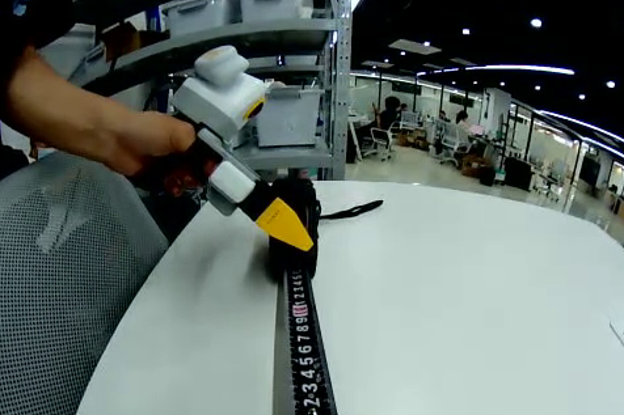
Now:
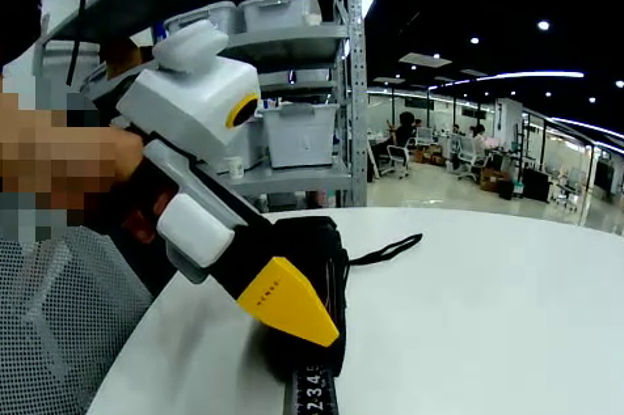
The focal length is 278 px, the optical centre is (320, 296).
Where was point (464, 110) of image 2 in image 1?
[452, 97]
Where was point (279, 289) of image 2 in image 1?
[280, 215]
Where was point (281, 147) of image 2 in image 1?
[267, 127]
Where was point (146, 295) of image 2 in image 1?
[164, 240]
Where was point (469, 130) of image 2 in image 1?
[455, 116]
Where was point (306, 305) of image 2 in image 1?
[294, 226]
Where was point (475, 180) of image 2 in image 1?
[457, 165]
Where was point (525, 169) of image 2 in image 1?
[508, 158]
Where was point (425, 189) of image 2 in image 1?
[406, 171]
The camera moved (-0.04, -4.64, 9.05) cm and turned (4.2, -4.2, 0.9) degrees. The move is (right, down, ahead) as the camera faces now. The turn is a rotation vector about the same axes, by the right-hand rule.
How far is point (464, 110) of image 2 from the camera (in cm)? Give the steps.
Same point in image 1: (452, 97)
Lens distortion: too large to triangulate
Estimated depth ≈ 452.2 cm
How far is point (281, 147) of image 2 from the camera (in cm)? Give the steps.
Same point in image 1: (267, 127)
Lens distortion: too large to triangulate
Estimated depth ≈ 95.1 cm
